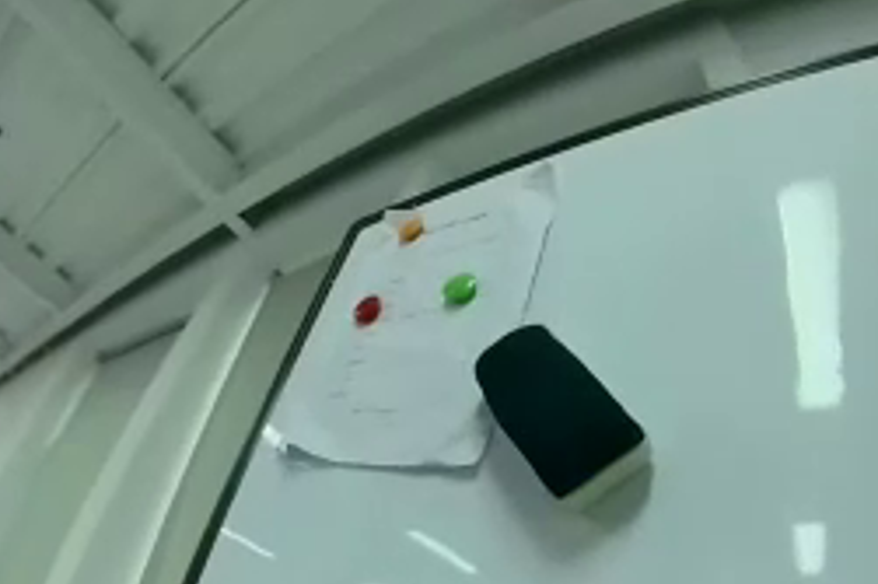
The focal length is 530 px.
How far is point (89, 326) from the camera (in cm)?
290.8
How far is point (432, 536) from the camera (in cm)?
28.8
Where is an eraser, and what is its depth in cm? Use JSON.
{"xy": [561, 403], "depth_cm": 25.9}
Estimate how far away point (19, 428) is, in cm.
262.7
